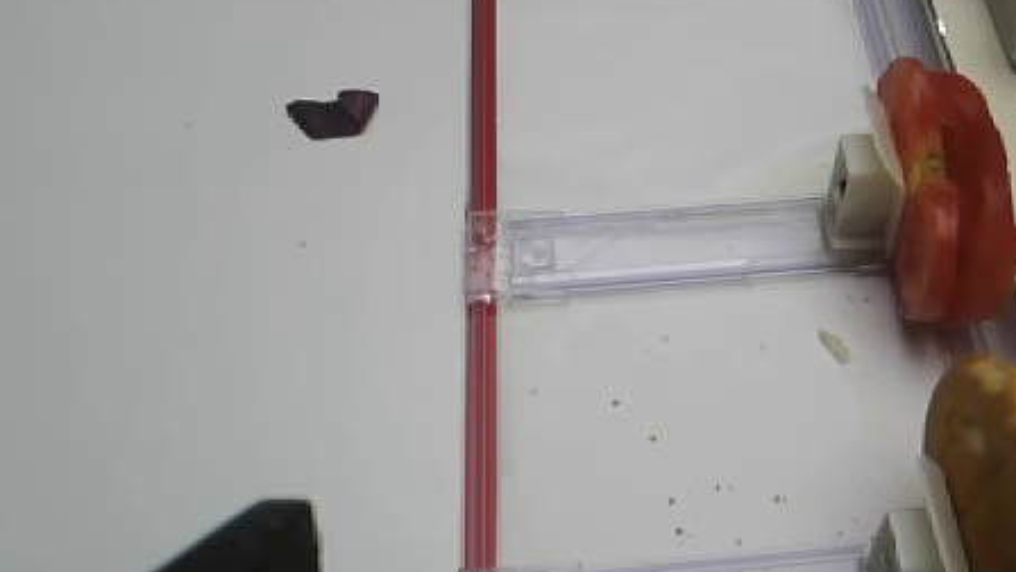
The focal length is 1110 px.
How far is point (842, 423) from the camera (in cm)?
36.9
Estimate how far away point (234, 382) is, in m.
0.379
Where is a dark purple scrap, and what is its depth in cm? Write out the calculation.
Position in the image: (343, 116)
Edge pixels: (293, 122), (375, 108)
Apparent size = √((375 − 293)² + (122 − 108)²) = 83 px
Real size ≈ 3.3 cm
Depth = focal length × real size ÷ apparent size = 1110 × 3.3 ÷ 83 = 44.1 cm
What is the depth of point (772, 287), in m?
0.400
